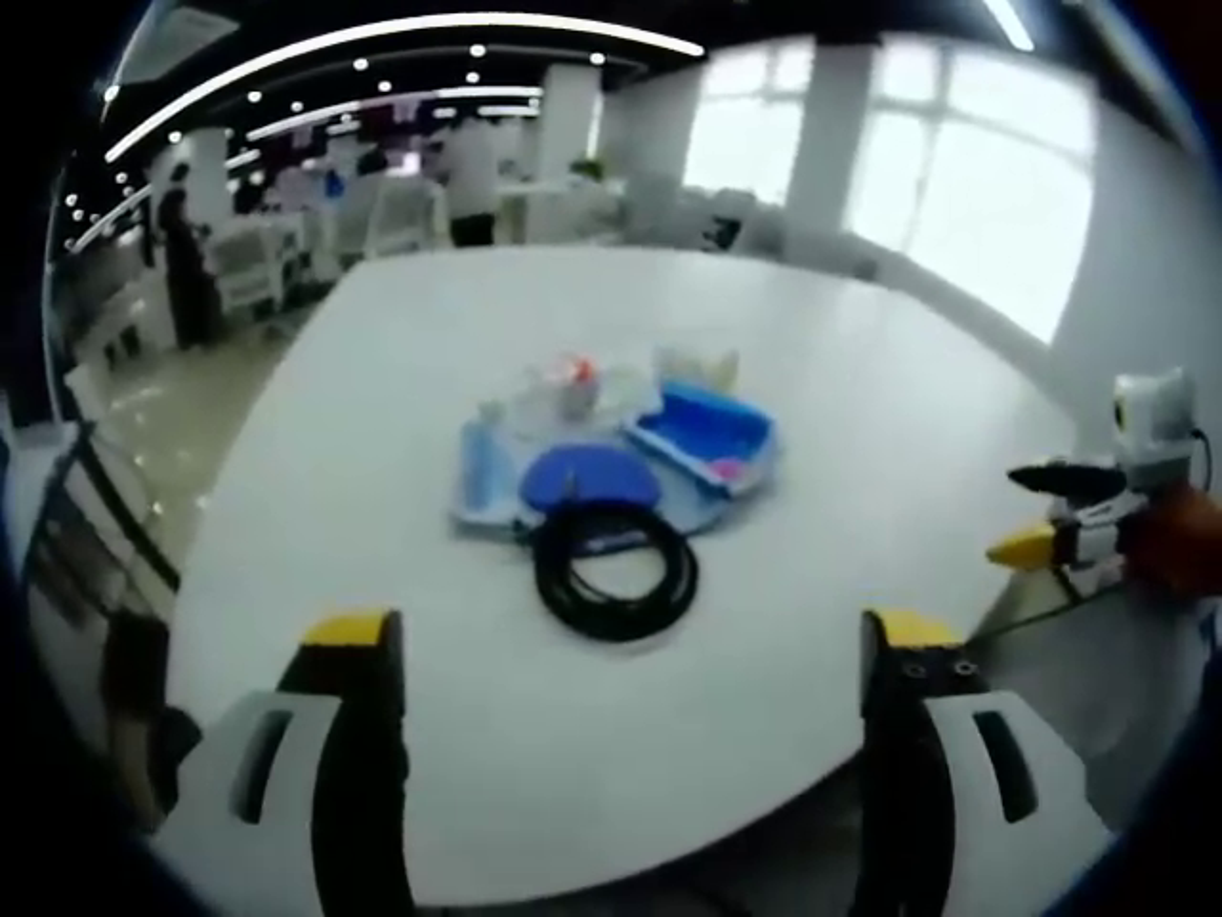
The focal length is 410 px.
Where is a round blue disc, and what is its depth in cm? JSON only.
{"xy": [590, 482], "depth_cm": 31.5}
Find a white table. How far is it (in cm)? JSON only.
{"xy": [382, 440], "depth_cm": 33.5}
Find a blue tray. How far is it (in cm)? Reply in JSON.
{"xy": [707, 432], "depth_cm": 35.8}
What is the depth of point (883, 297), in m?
1.39
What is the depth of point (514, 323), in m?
0.56
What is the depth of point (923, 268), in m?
1.82
